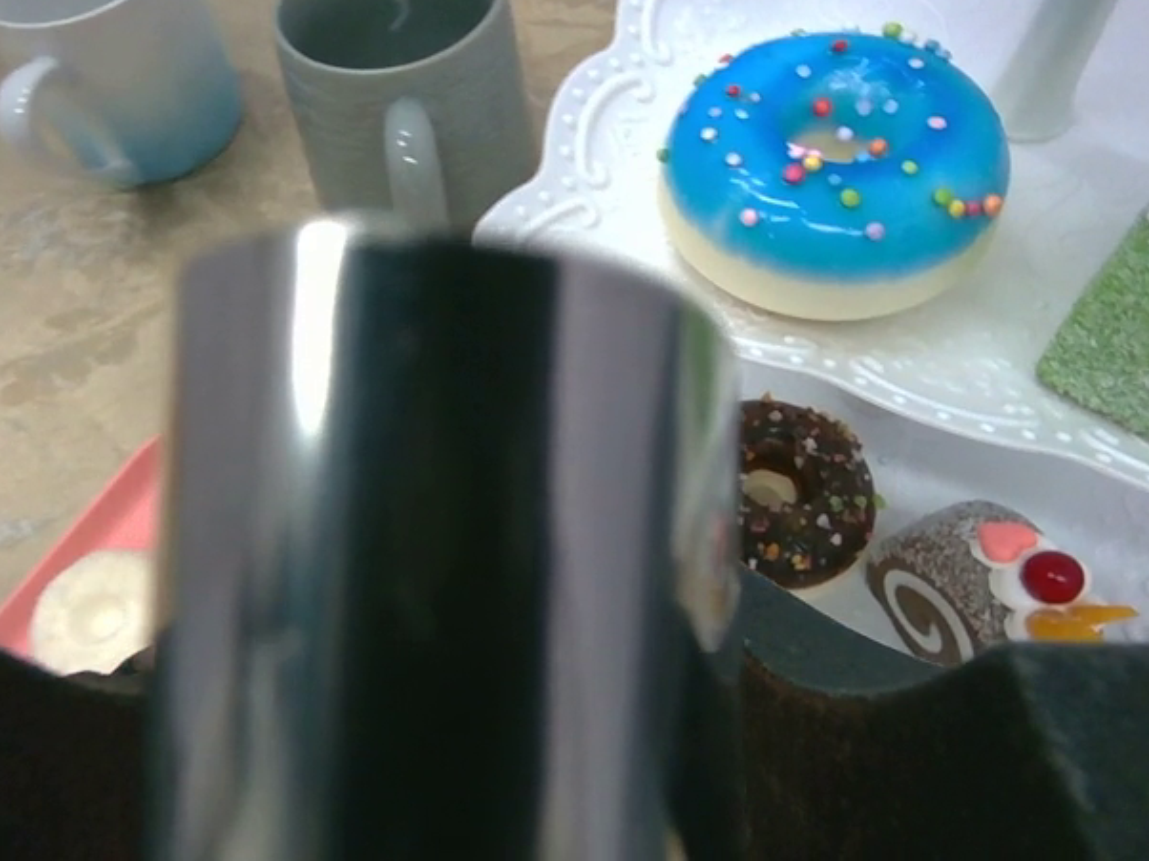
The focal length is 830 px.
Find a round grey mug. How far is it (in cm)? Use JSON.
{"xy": [394, 21], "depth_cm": 35.8}
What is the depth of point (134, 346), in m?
0.34
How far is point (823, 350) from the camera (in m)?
0.16
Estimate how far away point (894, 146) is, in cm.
15.1
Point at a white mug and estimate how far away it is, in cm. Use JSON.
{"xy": [119, 92], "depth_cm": 33.9}
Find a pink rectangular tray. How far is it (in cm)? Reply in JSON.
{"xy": [119, 522], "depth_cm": 29.8}
